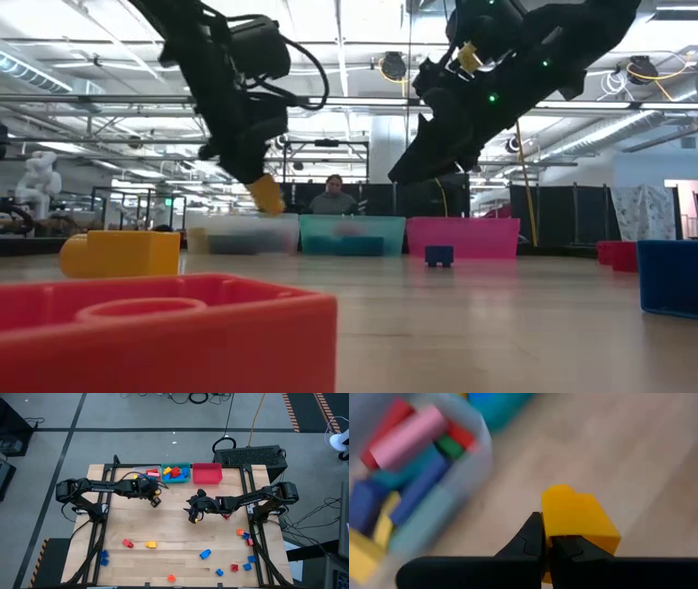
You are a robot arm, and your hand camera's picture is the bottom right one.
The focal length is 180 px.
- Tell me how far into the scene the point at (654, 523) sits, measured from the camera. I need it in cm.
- Approximately 17.9 cm.
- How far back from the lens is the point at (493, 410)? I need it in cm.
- Approximately 16.7 cm.
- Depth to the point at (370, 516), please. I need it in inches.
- Approximately 6.3 in.
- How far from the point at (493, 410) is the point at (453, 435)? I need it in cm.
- Approximately 4.8 cm.
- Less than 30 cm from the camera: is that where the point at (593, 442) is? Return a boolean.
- True
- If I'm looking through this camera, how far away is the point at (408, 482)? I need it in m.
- Approximately 0.171 m.
